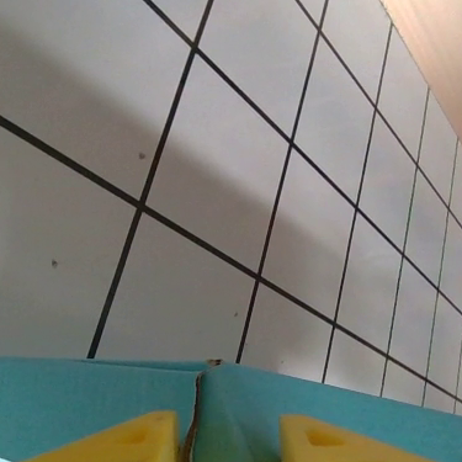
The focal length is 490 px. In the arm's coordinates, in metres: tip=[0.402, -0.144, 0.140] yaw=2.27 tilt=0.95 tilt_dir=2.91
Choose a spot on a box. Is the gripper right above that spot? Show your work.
Box: pixel (232, 397)
Where the gripper would land: (214, 433)
Gap right in the image ≈ 0.006 m
Gap up in the image ≈ 0.005 m
Image right, in the arm's axes = (cos(yaw), sin(yaw)) = (cos(2.27), sin(2.27)) = (-0.644, 0.765)
Image up, in the arm's axes = (-sin(yaw), cos(yaw)) = (-0.765, -0.644)
Move = gap right · image right + gap up · image up = 0.006 · (-0.644, 0.765) + 0.005 · (-0.765, -0.644) = (-0.008, 0.001) m
New position = tip + move = (0.402, -0.144) + (-0.008, 0.001) = (0.394, -0.143) m
Length of the move = √((-0.008)² + 0.001²) = 0.008 m
Lined up (within 0.02 m)? 0.008 < 0.02, so yes
